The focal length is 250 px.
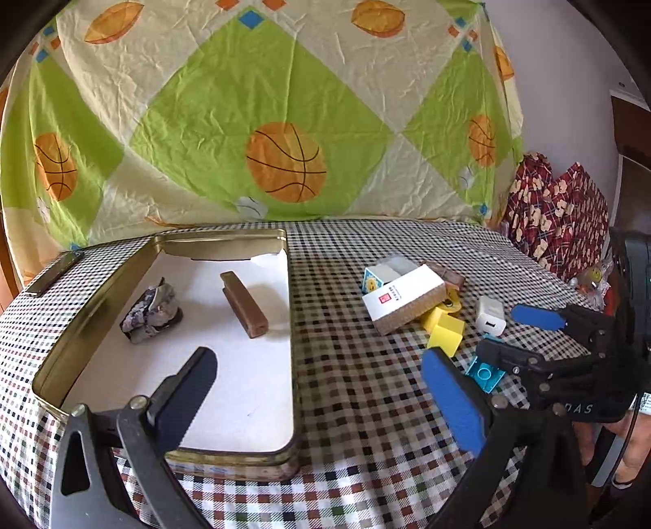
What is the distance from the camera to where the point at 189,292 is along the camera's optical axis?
0.26 meters

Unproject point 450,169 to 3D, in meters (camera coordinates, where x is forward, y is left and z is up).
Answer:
(0.529, -0.339, 0.279)

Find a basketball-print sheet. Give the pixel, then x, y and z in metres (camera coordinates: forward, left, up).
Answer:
(285, 121), at (0.383, 0.060, 0.284)

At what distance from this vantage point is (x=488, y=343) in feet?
0.45

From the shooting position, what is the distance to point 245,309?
0.21m

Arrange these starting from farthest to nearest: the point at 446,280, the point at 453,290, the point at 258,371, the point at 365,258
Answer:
the point at 365,258 > the point at 446,280 > the point at 453,290 > the point at 258,371

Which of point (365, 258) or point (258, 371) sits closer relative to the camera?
point (258, 371)

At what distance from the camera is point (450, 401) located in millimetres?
77

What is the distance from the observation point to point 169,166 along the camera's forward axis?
0.37m

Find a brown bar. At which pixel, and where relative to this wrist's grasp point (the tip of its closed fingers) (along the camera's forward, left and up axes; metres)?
(243, 304), offset (0.085, 0.066, 0.012)

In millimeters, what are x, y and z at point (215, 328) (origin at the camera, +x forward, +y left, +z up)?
(217, 96, -47)

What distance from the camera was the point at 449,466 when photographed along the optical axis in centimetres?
11.3

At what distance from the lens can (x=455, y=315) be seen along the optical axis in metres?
0.22

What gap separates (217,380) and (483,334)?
10.68 inches

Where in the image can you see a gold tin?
(291,326)

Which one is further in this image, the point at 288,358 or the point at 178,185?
the point at 178,185

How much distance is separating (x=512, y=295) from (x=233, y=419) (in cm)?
40.7

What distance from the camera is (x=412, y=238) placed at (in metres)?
0.48

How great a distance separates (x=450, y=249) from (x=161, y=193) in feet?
1.92

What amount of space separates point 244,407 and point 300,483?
65mm
